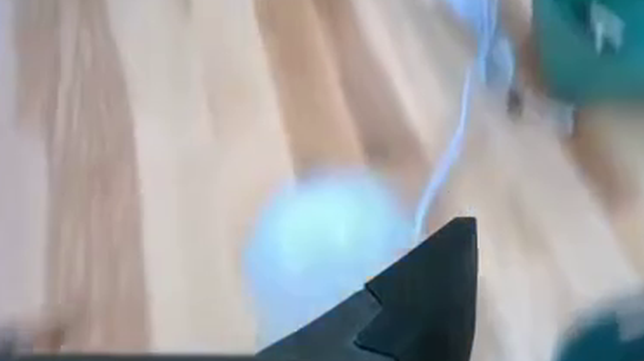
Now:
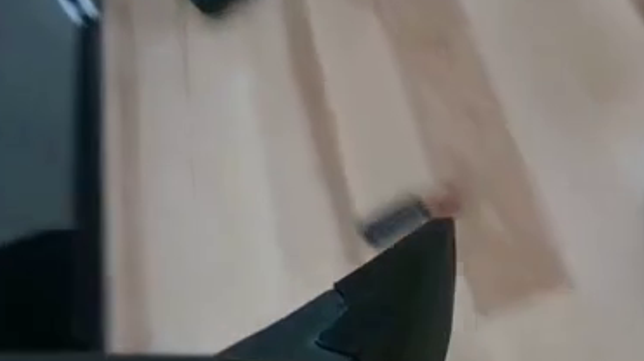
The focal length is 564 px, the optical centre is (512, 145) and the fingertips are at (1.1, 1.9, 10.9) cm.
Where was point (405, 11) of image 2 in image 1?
[77, 143]
